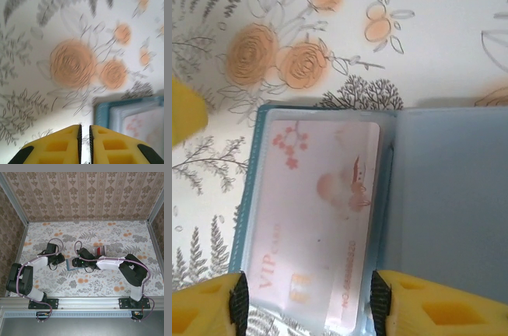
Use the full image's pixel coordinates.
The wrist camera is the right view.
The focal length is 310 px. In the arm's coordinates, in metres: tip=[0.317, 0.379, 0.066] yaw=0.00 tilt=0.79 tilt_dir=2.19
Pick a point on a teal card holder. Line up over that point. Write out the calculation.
Teal card holder: pixel (467, 209)
Where the gripper would land: (354, 269)
Error right in the image ~ 0.044 m
Error up in the image ~ 0.023 m
Image right, in the arm's axes = (cos(yaw), sin(yaw)) = (cos(0.00), sin(0.00)) = (1.000, 0.000)
Image up, in the arm's axes = (-sin(yaw), cos(yaw)) = (0.000, 1.000)
Move = error right * image right + error up * image up = 0.044 * (1.000, 0.000) + 0.023 * (0.000, 1.000) = (0.044, 0.023) m
New position = tip + move = (0.317, 0.379) + (0.044, 0.023) = (0.361, 0.402) m
Length of the move = sqrt(0.044**2 + 0.023**2) = 0.050 m
Lined up to begin with (within 0.02 m)? 0.050 >= 0.02, so no
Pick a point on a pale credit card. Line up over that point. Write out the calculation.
Pale credit card: pixel (316, 217)
Where the gripper would land: (354, 269)
Error right in the image ~ -0.016 m
Error up in the image ~ 0.022 m
Image right, in the arm's axes = (cos(yaw), sin(yaw)) = (cos(0.00), sin(0.00)) = (1.000, 0.000)
Image up, in the arm's axes = (-sin(yaw), cos(yaw)) = (0.000, 1.000)
Move = error right * image right + error up * image up = -0.016 * (1.000, 0.000) + 0.022 * (0.000, 1.000) = (-0.016, 0.022) m
New position = tip + move = (0.317, 0.379) + (-0.016, 0.022) = (0.301, 0.401) m
Length of the move = sqrt((-0.016)**2 + 0.022**2) = 0.027 m
Lined up to begin with (within 0.02 m)? 0.027 >= 0.02, so no
